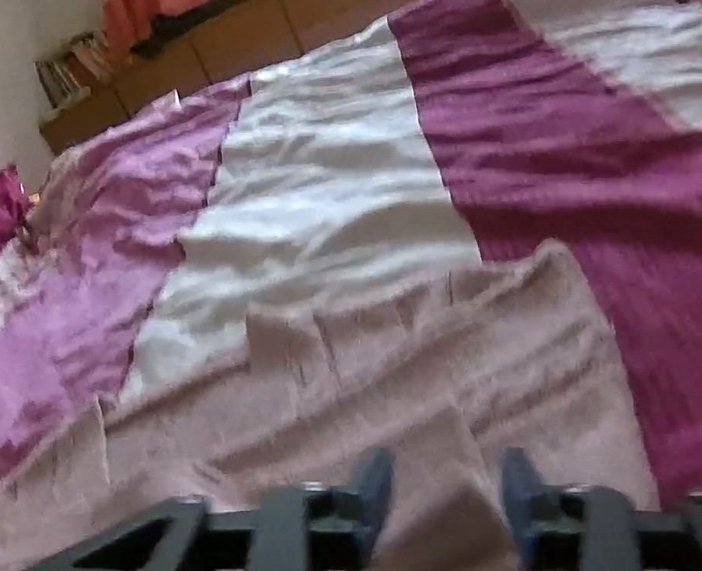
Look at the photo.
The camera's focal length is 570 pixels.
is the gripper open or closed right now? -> it's open
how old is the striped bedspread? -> i can't tell its age from a photo.
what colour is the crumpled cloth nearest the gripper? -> dusty pink
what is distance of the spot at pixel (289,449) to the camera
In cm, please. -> Approx. 25.4 cm.
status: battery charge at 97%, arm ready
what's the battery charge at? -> the battery charge is at 97%.
